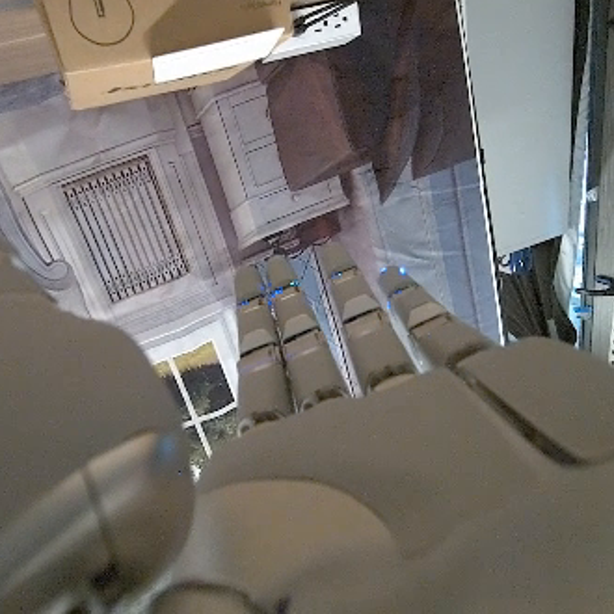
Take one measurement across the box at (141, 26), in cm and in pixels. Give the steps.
Actual span: about 14.8 cm
Endpoints: (47, 26), (289, 26)
Span in the image = 289 - 47 = 242 px
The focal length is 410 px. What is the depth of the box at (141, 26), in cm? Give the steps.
Distance from the camera = focal length * actual span / span in the image = 410 * 14.8 / 242 = 25.1 cm
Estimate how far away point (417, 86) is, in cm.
70.5
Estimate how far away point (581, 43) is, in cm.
145.2
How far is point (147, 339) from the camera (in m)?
0.718
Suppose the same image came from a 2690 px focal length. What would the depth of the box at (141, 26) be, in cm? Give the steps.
Distance from the camera = focal length * actual span / span in the image = 2690 * 14.8 / 242 = 164.5 cm
